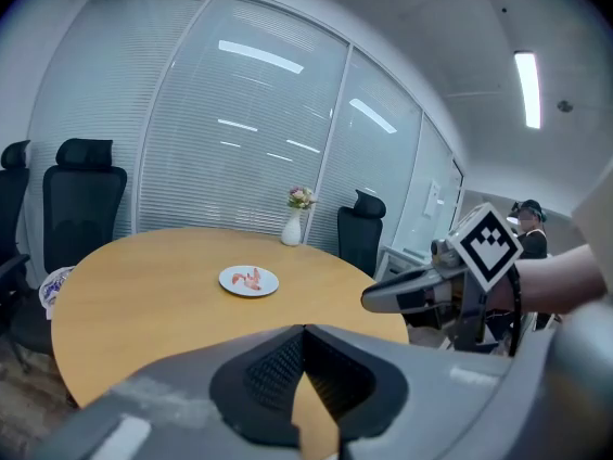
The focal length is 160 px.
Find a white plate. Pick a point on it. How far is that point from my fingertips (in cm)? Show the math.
Where the fingertips would meet: at (308, 314), depth ≈ 11.0 cm
White plate: at (232, 279), depth ≈ 39.0 cm
Forward = object depth - fingertip depth = 39.0 - 11.0 = 28.0 cm
Right of the fingertips ≈ -17.1 cm
Down from the fingertips ≈ 4.6 cm
Straight-line distance = √(forward² + right² + down²) = √(28.0² + (-17.1)² + 4.6²) = 33.1 cm
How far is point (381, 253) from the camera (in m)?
1.56
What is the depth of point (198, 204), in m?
0.84
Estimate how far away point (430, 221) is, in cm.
185.8
